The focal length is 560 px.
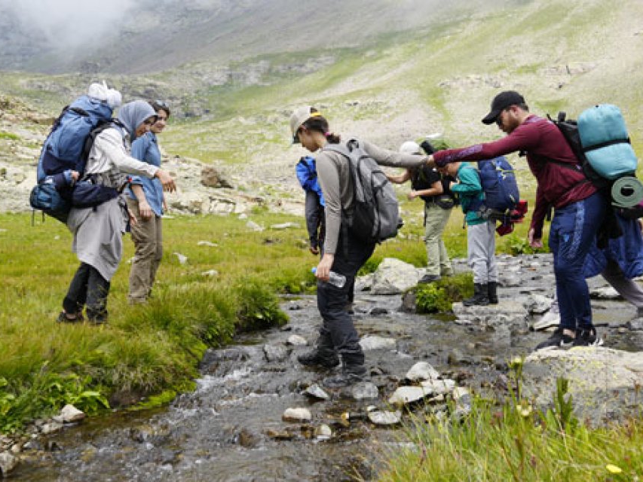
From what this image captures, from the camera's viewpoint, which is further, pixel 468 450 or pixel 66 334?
pixel 66 334

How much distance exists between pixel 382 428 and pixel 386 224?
2.15 metres

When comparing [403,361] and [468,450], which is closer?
[468,450]

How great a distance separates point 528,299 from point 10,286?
1007 cm

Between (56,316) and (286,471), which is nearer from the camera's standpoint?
(286,471)

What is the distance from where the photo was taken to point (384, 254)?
16.5m

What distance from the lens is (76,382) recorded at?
18.7 feet

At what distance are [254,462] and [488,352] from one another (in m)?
3.82

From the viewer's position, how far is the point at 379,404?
5.43 metres

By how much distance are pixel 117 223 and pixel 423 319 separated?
5.19 metres

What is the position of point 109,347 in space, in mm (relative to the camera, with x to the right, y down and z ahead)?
(-2390, 1204, 6259)

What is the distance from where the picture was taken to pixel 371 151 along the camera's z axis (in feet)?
21.8

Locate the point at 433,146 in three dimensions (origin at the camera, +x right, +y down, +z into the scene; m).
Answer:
(1.83, -1.54, 9.08)

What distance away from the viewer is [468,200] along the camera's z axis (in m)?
10.0

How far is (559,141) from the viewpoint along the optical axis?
21.1 ft

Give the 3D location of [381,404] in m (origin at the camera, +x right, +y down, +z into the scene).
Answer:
(0.58, 1.60, 5.42)

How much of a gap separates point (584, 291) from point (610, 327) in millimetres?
1908

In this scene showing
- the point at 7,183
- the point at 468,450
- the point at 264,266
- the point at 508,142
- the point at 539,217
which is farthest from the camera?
the point at 7,183

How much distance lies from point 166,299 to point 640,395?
607 centimetres

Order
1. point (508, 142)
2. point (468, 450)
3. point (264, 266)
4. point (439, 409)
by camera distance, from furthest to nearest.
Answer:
point (264, 266), point (508, 142), point (439, 409), point (468, 450)

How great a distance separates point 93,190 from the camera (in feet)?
22.4

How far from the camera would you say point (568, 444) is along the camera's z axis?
2.84 metres

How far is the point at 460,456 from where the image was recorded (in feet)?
9.95
